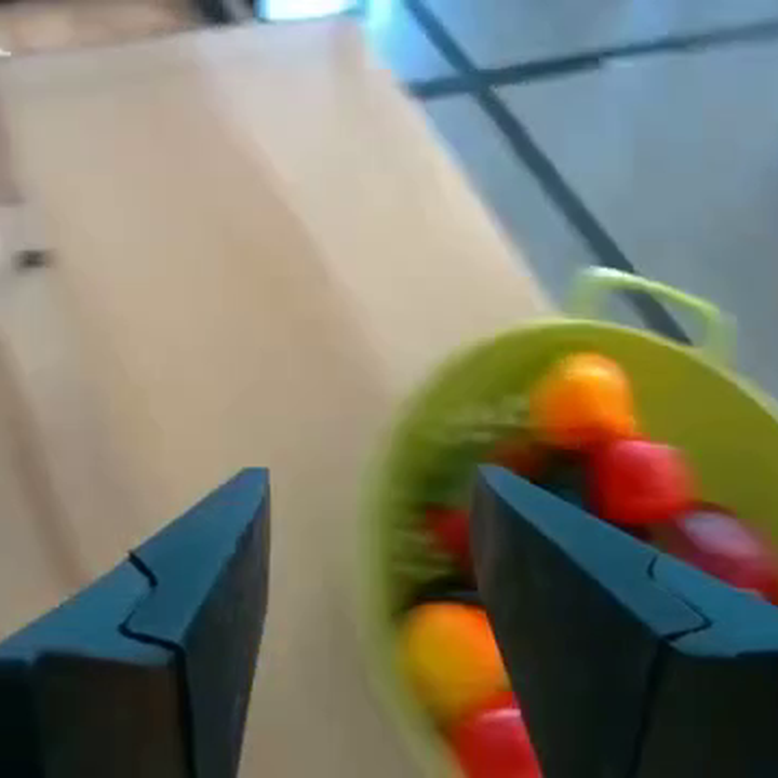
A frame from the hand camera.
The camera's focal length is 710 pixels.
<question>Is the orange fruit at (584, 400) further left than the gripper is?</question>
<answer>no</answer>
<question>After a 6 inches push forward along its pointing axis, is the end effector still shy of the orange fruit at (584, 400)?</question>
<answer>no</answer>
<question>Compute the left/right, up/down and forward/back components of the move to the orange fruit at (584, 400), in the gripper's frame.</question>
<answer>right: 2.7 inches; down: 0.9 inches; forward: 3.9 inches</answer>
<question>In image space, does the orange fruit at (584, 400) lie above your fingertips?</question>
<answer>yes</answer>
